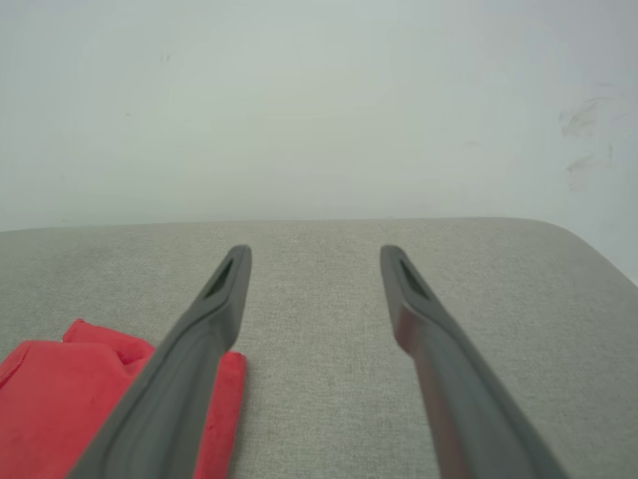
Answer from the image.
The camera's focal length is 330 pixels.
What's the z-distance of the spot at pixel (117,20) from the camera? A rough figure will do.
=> It's roughly 54 cm from the lens.
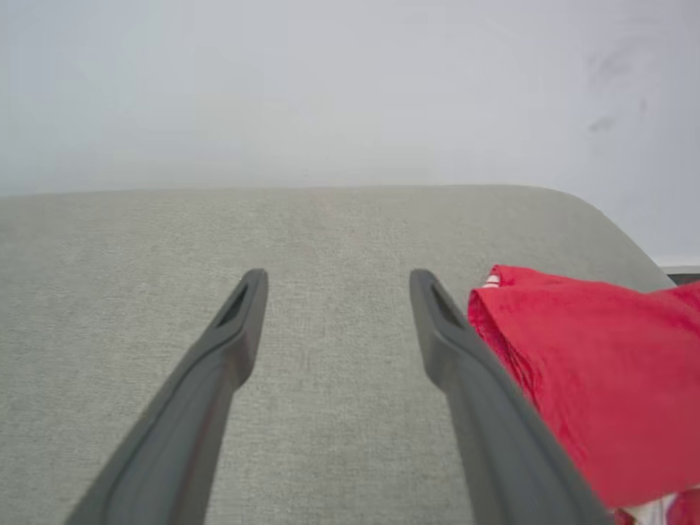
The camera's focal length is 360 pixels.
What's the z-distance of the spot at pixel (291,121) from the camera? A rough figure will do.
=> It's roughly 55 cm from the lens.
